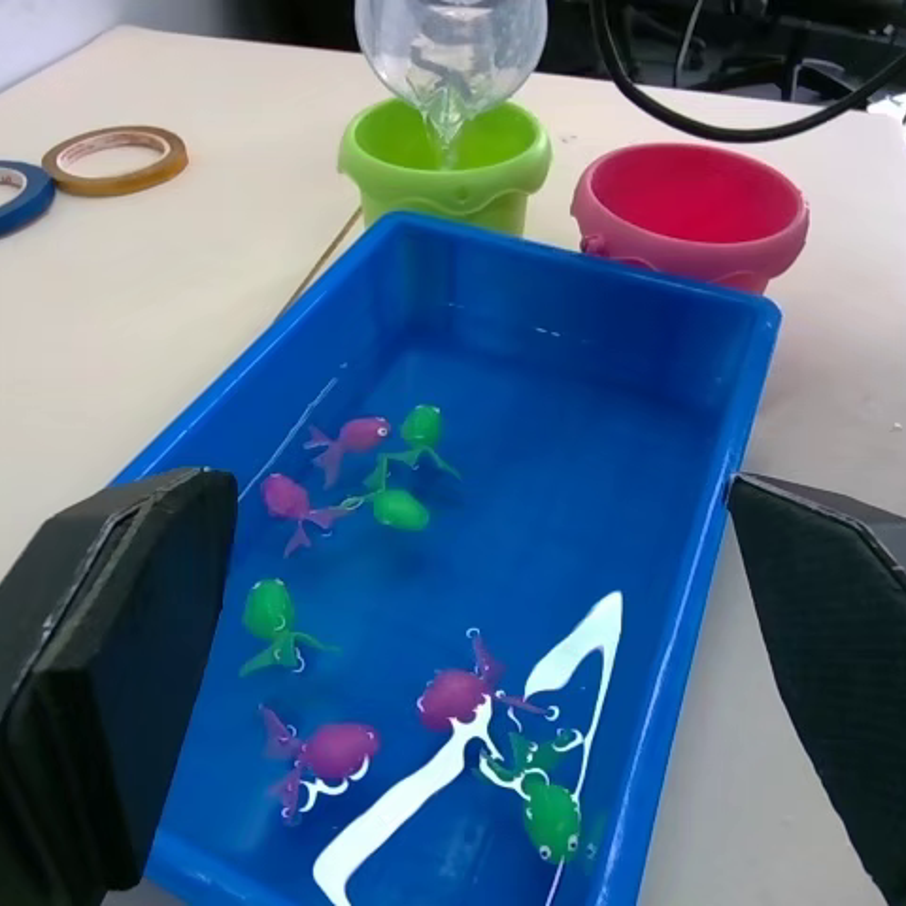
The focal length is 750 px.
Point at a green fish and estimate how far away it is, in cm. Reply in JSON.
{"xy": [268, 618], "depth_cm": 26.7}
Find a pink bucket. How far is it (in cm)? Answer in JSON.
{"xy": [701, 212], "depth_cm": 40.6}
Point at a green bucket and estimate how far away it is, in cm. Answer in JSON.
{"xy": [521, 151], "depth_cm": 40.6}
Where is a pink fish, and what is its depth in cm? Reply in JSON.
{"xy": [361, 435], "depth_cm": 33.9}
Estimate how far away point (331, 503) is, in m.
0.32
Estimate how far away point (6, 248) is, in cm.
50.6
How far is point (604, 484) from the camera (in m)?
0.34
